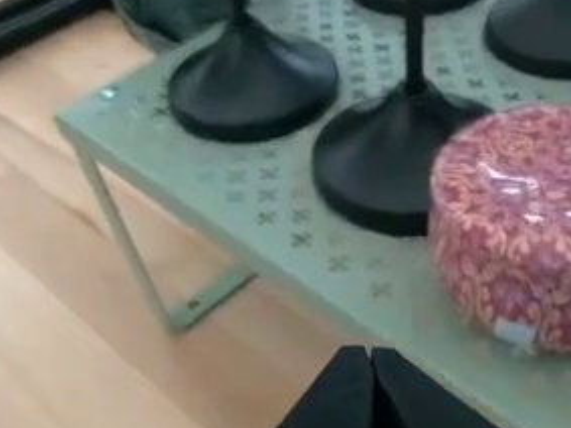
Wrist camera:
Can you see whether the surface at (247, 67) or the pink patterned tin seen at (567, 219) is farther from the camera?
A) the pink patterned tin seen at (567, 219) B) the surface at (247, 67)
B
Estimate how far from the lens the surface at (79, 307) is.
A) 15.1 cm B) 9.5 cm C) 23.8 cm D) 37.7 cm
D
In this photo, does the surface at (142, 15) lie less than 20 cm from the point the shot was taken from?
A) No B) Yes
A
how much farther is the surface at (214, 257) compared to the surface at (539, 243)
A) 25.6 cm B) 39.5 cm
A
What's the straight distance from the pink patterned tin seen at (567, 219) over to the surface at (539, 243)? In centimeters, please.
0.8 cm
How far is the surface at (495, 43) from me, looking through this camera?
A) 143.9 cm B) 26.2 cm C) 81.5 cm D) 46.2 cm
B
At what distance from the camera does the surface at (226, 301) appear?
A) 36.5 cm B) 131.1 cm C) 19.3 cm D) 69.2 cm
A
